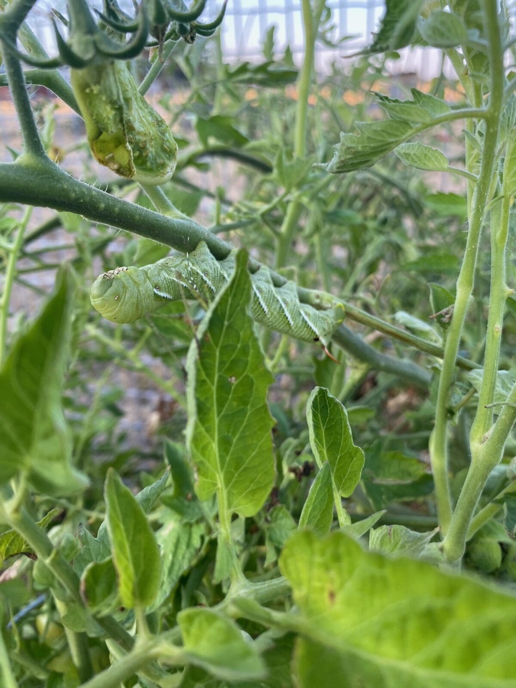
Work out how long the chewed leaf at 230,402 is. 6.7 centimeters
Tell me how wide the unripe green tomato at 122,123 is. 2.2 centimeters
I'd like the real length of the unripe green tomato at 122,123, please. 4.3 centimeters
